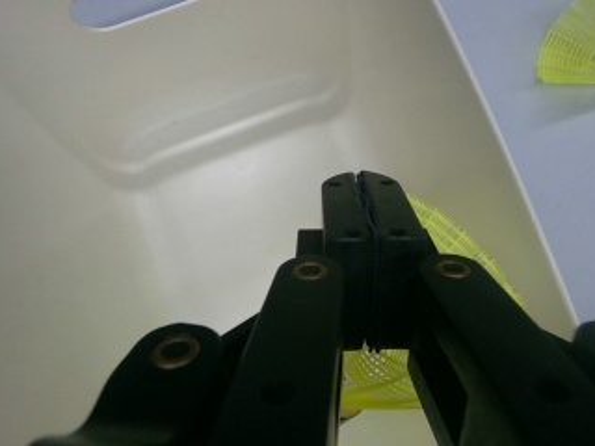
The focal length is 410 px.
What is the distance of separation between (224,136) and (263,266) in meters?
0.092

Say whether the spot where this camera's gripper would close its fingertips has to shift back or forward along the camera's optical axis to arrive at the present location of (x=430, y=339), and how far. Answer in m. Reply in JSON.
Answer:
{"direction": "back", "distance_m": 0.034}

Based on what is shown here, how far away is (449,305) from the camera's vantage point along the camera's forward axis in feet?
0.219

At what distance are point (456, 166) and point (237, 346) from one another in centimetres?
24.4

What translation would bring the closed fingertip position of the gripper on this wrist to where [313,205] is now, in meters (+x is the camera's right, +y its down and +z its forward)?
(-0.008, -0.014, 0.159)

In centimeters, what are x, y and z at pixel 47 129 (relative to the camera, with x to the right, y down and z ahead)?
(-13.5, -5.1, 22.8)

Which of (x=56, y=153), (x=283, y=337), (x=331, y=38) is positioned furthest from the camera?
(x=331, y=38)

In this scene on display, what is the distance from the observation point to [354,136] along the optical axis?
0.276 meters

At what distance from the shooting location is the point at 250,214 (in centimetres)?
27.1

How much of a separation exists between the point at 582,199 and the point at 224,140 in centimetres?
25.3

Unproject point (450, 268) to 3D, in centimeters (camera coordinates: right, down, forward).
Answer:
(3.1, 0.9, 7.9)

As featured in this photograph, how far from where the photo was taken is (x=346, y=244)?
3.47 inches

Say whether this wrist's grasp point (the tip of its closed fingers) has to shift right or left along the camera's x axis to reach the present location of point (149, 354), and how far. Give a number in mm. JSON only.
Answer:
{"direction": "left", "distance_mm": 41}

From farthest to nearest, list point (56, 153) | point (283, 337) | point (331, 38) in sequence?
1. point (331, 38)
2. point (56, 153)
3. point (283, 337)

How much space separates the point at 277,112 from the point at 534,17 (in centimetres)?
20.4

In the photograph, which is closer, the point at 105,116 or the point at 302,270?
the point at 302,270

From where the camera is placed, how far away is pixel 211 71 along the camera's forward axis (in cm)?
25.8

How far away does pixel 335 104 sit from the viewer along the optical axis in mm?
279

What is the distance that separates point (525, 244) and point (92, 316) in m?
0.288

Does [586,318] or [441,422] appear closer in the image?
[441,422]

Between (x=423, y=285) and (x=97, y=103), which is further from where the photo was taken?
(x=97, y=103)

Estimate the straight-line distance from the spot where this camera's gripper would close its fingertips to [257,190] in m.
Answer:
0.170

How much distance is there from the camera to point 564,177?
0.269m

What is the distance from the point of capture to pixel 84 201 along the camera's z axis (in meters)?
0.267

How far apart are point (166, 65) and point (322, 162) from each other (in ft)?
0.364

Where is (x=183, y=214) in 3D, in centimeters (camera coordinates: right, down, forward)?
(-7.5, -0.6, 27.4)

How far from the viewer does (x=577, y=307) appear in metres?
0.258
